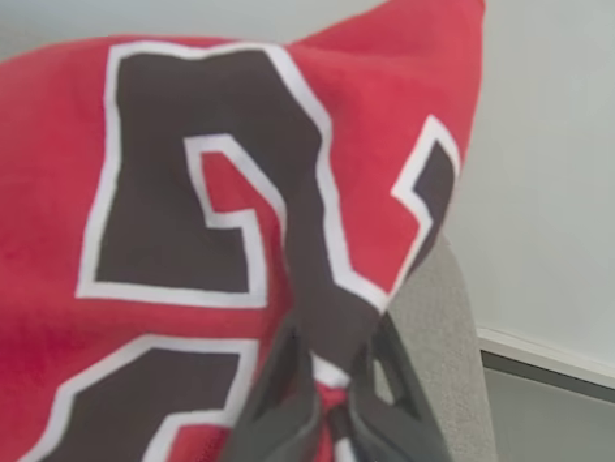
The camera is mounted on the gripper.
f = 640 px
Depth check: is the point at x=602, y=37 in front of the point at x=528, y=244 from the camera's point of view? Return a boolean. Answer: True
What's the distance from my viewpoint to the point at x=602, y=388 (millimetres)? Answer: Approx. 769 mm.
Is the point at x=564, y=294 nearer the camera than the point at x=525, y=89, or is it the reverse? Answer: The point at x=525, y=89.
